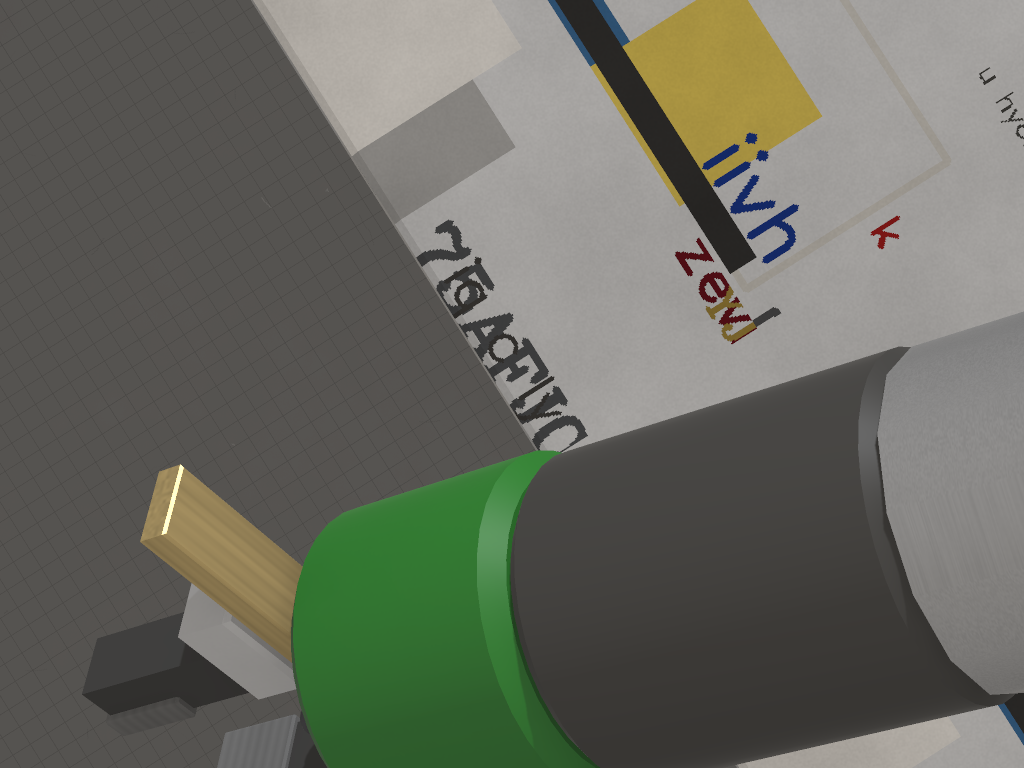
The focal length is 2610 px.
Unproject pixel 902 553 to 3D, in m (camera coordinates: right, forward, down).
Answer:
(0.059, 0.395, 0.026)

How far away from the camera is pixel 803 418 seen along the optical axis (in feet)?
1.350

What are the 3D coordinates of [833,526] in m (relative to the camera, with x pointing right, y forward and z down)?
(0.049, 0.399, 0.022)

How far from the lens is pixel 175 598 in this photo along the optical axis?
5.205 feet

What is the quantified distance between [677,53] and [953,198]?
81 mm

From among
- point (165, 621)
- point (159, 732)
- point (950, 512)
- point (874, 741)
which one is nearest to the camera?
point (950, 512)

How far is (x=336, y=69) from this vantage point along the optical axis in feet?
2.228

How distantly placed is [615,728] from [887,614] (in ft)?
0.182

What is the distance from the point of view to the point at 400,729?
44.4 centimetres

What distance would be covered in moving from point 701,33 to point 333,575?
0.879 ft

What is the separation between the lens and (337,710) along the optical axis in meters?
0.450

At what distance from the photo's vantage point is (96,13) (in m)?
1.603

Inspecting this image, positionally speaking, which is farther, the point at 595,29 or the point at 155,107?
the point at 155,107

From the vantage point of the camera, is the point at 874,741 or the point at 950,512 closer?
the point at 950,512

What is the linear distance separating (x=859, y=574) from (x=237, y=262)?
1.223m

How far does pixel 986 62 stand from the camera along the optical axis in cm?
67.9

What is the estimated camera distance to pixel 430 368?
159.3cm

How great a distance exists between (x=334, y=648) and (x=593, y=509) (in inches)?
2.17

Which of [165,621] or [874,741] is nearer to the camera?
[165,621]

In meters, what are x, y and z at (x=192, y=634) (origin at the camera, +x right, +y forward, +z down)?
(-0.057, 0.462, 0.044)

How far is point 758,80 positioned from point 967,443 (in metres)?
0.302

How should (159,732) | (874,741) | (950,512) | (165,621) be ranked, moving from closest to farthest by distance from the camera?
(950,512)
(165,621)
(874,741)
(159,732)

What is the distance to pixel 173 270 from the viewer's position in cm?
159.6
